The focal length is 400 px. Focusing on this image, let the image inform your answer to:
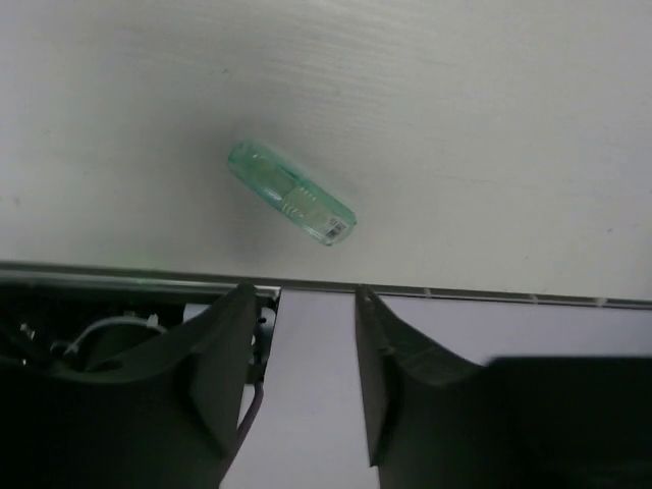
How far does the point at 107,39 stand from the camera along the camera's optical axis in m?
0.18

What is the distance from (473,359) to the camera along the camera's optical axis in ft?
1.21

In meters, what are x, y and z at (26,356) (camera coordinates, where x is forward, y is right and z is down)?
(0.291, -0.214, 0.079)

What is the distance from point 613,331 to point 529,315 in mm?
103

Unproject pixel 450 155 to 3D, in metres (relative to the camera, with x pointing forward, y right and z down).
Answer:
(0.233, 0.077, -0.054)

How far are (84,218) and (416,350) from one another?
0.22 m

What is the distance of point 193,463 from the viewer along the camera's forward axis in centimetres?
8.3

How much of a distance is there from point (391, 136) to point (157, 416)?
19.2 cm

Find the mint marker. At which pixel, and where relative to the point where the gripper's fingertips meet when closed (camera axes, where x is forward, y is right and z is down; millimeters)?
[291, 193], offset (75, -10, -48)

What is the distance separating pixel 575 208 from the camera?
0.27m

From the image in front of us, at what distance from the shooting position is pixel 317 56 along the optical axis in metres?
0.19

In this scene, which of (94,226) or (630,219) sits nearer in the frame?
(94,226)

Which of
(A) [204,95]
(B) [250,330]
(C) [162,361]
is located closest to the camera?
(C) [162,361]

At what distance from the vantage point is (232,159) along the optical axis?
0.706 feet

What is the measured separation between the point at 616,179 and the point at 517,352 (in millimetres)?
182

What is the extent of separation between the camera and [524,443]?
0.113ft

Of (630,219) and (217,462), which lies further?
(630,219)

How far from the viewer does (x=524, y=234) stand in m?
0.28

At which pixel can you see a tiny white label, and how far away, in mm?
(333, 226), 240 mm
